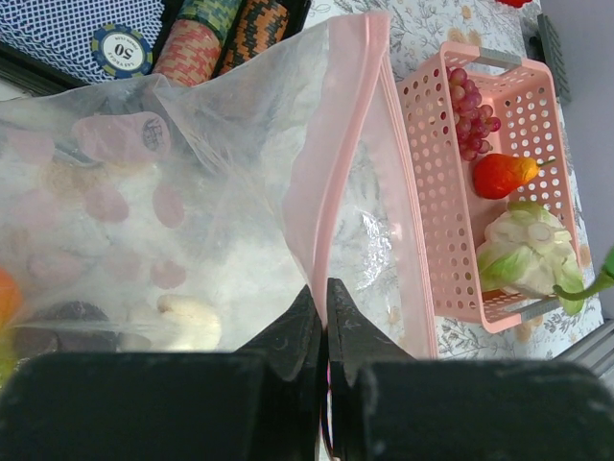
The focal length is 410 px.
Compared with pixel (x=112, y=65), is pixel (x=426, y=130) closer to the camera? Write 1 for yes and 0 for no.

0

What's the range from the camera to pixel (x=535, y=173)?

about 18.8 inches

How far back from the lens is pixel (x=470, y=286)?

about 15.7 inches

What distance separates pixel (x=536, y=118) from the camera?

about 20.3 inches

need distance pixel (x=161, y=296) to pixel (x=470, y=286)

about 11.2 inches

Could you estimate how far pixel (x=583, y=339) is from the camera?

about 25.0 inches

